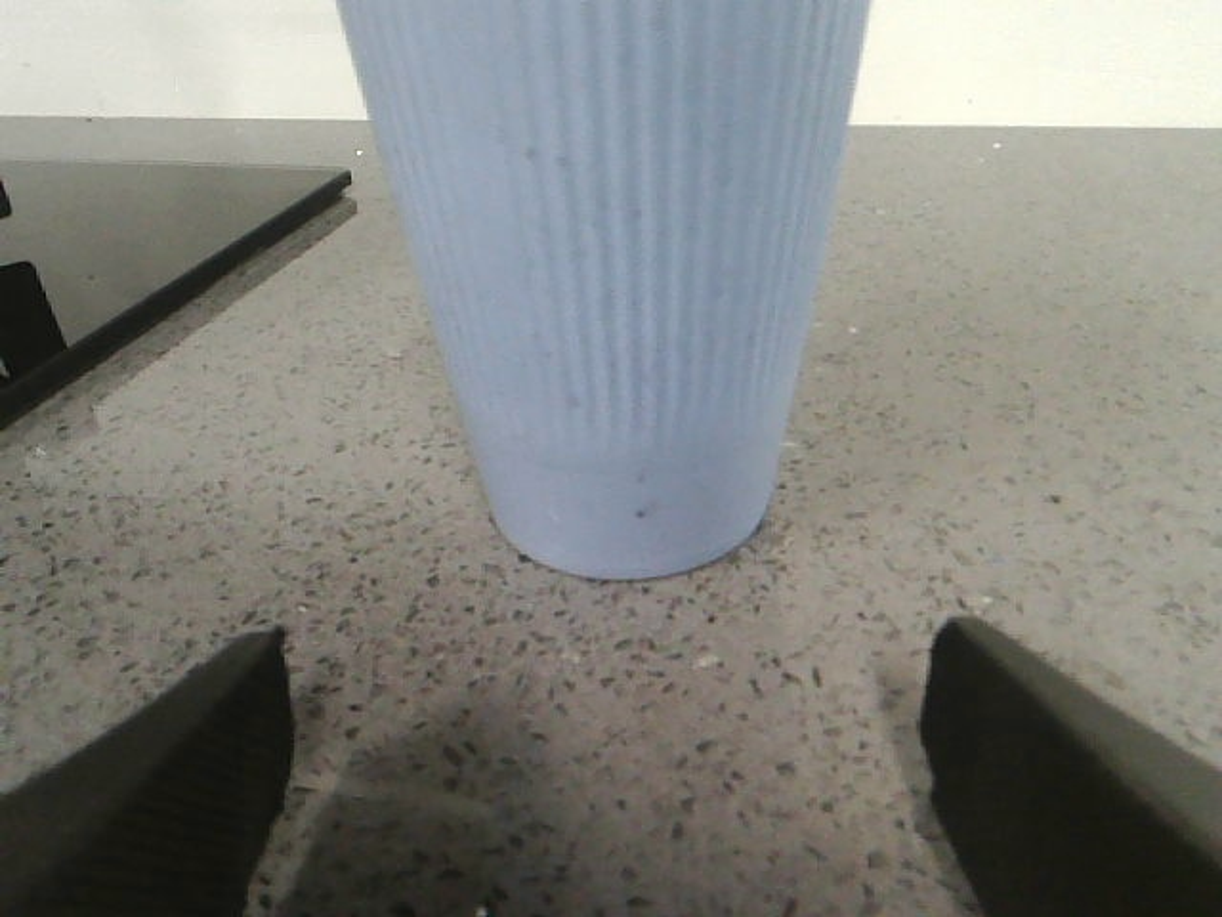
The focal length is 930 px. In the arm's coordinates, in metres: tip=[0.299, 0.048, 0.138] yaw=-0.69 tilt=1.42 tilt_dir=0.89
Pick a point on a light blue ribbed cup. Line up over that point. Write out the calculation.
Light blue ribbed cup: pixel (613, 170)
Spot straight below the gripper: (635, 811)
Gap right in the image ≈ 0.003 m
Gap up in the image ≈ 0.028 m
Image right, in the arm's axes = (cos(yaw), sin(yaw)) = (cos(-0.69), sin(-0.69)) = (0.771, -0.637)
Image up, in the arm's axes = (-sin(yaw), cos(yaw)) = (0.637, 0.771)
Move = gap right · image right + gap up · image up = 0.003 · (0.771, -0.637) + 0.028 · (0.637, 0.771) = (0.020, 0.020) m
Goal = tip + move = (0.299, 0.048) + (0.020, 0.020) = (0.319, 0.068) m
Length of the move = √(0.020² + 0.020²) = 0.028 m
Lined up already (within 0.02 m)? 0.028 ≥ 0.02, so no
